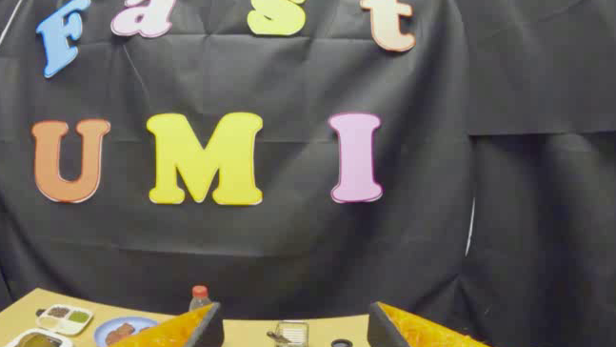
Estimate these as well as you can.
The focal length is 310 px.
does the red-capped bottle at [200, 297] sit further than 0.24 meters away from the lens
Yes

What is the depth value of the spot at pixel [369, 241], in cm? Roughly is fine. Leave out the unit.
98

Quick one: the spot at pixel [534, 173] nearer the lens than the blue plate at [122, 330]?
No

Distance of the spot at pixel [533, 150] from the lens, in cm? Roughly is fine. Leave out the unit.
69

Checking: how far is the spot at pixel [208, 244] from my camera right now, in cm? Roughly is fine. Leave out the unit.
89

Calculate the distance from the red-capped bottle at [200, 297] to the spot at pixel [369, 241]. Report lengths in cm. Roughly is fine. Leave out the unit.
60

